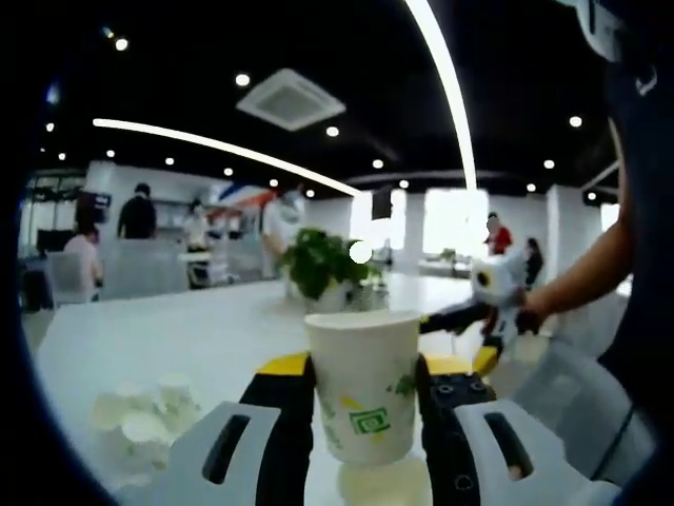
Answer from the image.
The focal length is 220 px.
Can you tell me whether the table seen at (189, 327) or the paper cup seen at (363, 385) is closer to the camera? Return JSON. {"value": "paper cup"}
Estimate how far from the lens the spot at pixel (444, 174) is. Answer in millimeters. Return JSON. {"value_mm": 4280}
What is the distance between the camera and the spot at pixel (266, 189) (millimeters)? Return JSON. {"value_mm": 5421}
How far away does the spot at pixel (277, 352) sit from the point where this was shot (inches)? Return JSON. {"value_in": 18.2}
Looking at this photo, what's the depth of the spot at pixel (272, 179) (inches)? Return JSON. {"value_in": 215.6}
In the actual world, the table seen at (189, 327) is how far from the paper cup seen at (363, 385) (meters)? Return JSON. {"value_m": 0.661}
